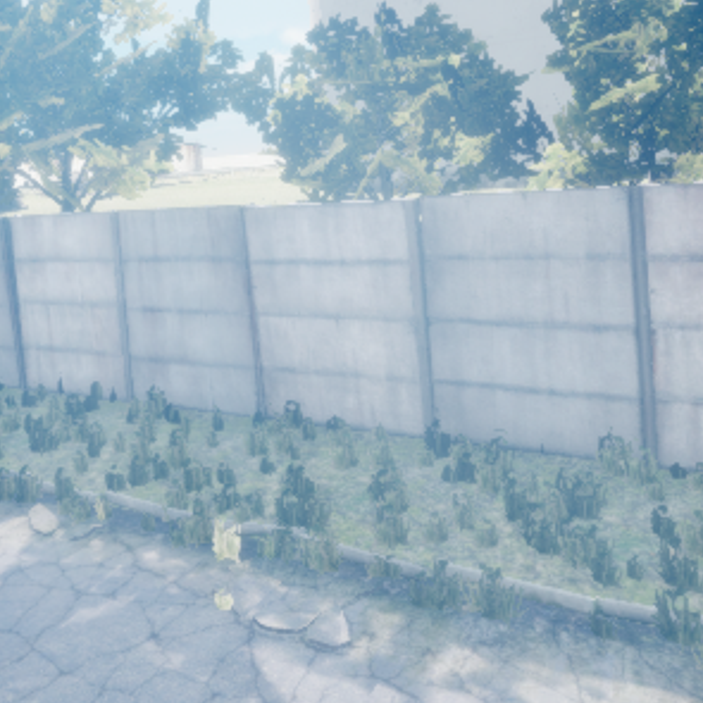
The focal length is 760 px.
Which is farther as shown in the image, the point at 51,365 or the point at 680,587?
the point at 51,365

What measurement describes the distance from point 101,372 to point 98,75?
611 centimetres

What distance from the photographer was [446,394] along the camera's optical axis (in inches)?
488

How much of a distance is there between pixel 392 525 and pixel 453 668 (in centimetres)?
213

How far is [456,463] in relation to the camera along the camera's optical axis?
1181 cm

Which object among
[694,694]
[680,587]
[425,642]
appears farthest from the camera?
[680,587]

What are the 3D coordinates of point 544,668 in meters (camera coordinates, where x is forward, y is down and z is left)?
(7.61, 2.57, -1.52)

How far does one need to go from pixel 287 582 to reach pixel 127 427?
5741 millimetres

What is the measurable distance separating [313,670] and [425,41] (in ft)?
47.3

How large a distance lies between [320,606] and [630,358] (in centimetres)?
554

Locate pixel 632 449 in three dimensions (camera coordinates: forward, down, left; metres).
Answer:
(11.66, 1.15, -3.61)

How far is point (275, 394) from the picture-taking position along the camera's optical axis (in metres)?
13.5

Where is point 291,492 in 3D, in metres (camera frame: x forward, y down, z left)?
(10.81, 1.80, 0.87)

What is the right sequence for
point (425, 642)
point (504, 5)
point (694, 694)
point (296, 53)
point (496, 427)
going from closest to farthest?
point (694, 694)
point (425, 642)
point (496, 427)
point (296, 53)
point (504, 5)

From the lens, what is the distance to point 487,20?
68.7 meters

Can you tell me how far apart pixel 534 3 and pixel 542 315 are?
6457 centimetres

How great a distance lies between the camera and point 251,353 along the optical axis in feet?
44.2

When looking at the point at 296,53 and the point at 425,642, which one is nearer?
the point at 425,642

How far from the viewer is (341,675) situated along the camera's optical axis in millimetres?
7406

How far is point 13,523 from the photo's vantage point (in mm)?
10015

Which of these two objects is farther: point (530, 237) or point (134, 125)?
point (134, 125)

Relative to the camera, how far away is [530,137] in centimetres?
1547

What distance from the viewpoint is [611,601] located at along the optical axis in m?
8.33
